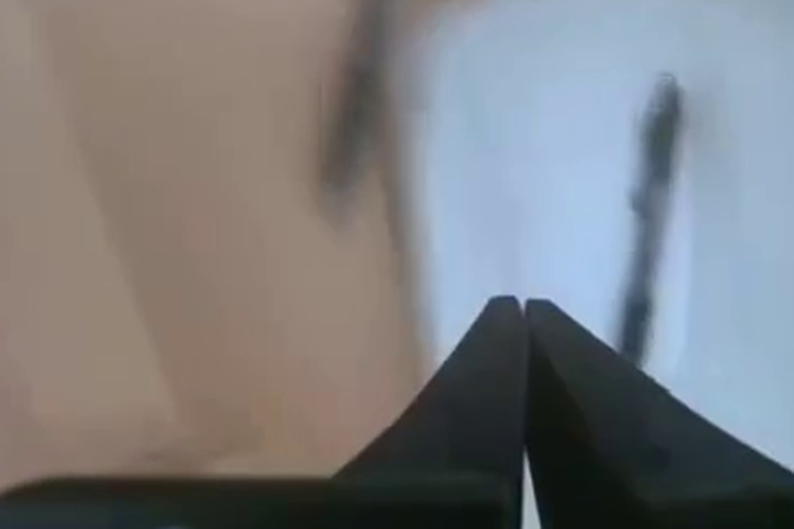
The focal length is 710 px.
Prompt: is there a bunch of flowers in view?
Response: no, no flowers

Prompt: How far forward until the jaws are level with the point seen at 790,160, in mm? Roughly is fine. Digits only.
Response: 209

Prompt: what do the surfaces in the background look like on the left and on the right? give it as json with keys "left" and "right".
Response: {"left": "tan or light brown, maybe wood", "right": "pale bluish white"}

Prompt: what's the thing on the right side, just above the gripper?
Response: it's a thin, dark, blurry stick-like object that looks like it could be a pen.

